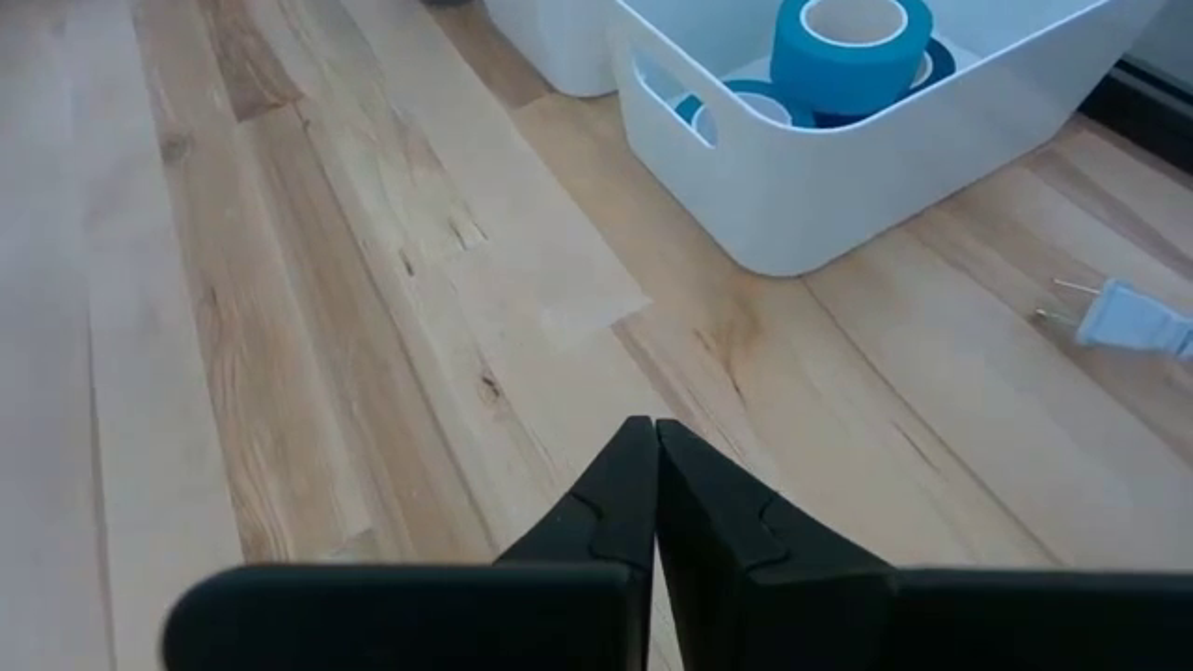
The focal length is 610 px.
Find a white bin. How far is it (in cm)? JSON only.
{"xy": [793, 192], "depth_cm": 20.2}
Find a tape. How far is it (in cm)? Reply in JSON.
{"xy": [850, 43], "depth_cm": 25.4}
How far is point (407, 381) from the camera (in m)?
0.240
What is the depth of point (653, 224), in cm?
27.1
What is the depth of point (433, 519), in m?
0.209
